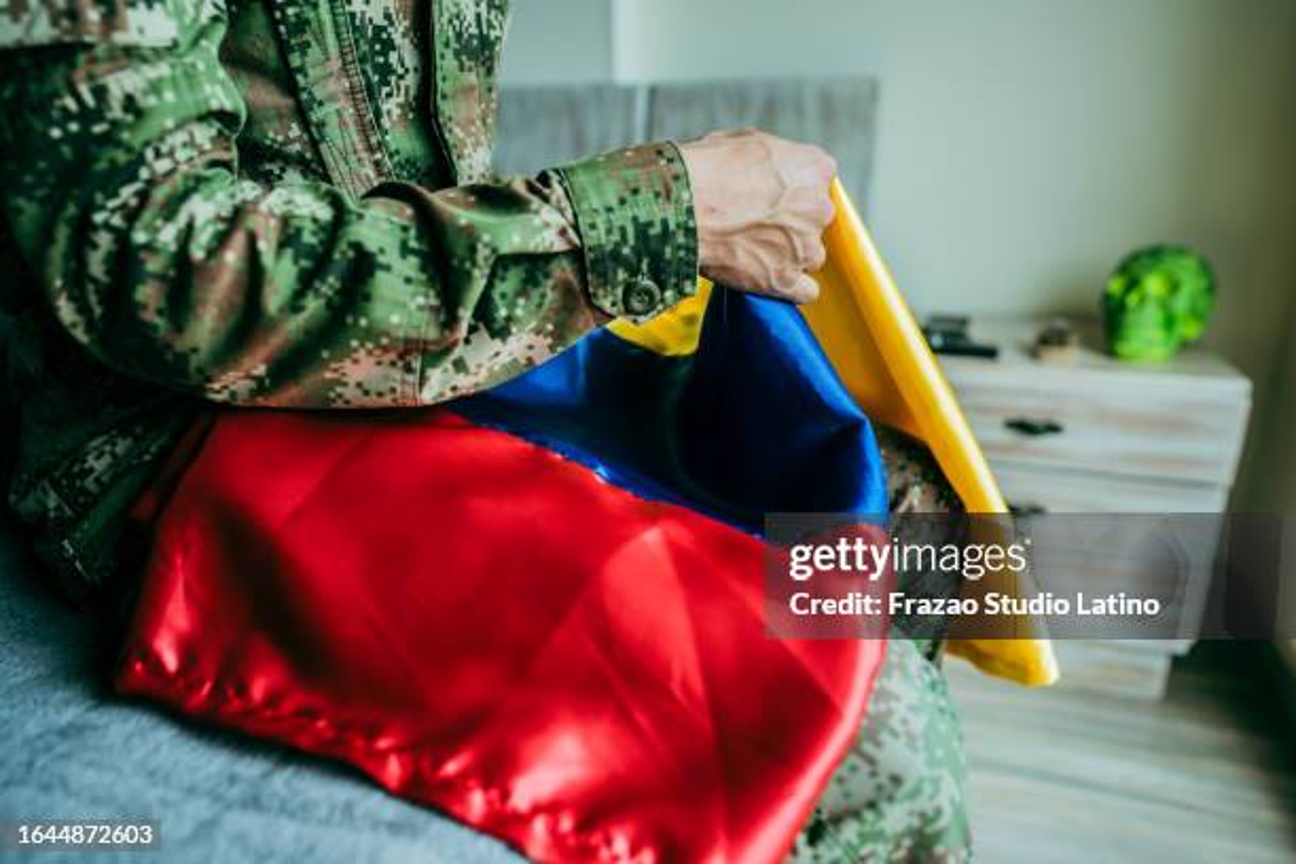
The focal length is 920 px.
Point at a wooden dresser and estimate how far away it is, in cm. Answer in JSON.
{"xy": [1106, 456], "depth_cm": 134.8}
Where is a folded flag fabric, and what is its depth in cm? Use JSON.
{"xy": [536, 589], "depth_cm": 54.7}
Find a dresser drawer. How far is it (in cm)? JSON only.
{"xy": [1106, 422], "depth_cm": 132.9}
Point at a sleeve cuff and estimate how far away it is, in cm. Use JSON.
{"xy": [636, 229], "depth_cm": 57.0}
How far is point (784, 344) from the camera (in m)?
0.696
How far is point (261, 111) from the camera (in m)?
0.624
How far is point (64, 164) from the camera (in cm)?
50.6
